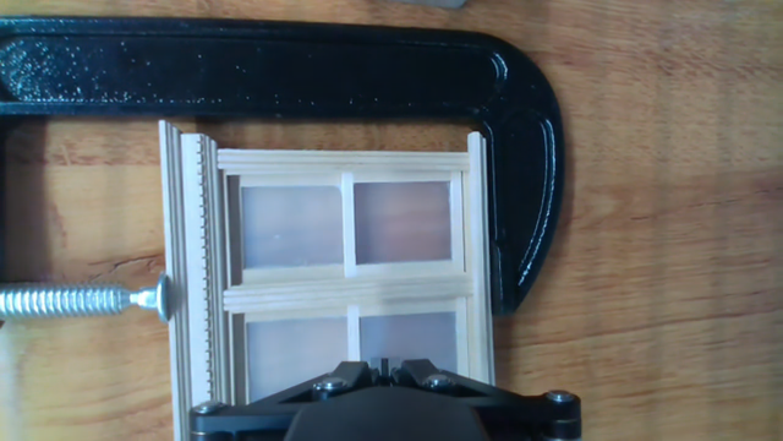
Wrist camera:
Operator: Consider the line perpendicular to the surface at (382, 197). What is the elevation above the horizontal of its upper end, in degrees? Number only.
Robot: 86
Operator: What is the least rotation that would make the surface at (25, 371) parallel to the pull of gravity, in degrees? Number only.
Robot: 90
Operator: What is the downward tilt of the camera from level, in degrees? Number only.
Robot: 79
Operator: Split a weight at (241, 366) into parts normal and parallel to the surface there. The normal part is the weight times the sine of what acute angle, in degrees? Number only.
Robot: 44
